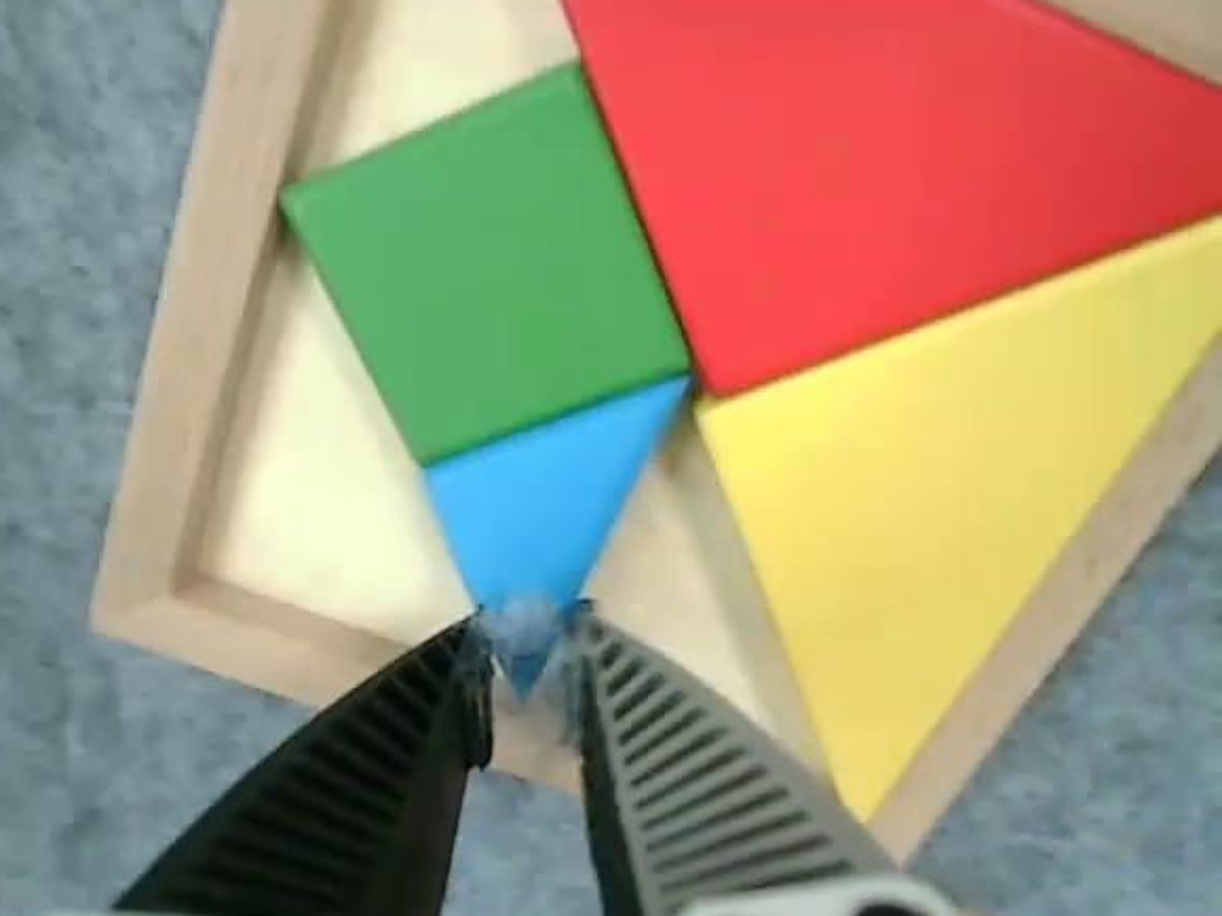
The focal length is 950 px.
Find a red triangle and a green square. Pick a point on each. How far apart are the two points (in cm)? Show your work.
Red triangle: at (885, 165), depth ≈ 9.8 cm
Green square: at (484, 260), depth ≈ 10.5 cm
Offset in the image plane ≈ 4.2 cm
Depth offset = 10.5 - 9.8 = 0.7 cm
Straight-line distance = √(offset in the image plane² + depth offset²) = √(4.2² + 0.7²) = 4.3 cm
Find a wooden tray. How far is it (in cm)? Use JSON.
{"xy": [209, 313], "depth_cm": 11.3}
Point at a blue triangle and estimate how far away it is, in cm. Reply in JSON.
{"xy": [547, 492], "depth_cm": 11.4}
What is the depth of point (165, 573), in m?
0.126
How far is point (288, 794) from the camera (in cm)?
9.4
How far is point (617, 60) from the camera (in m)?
0.096
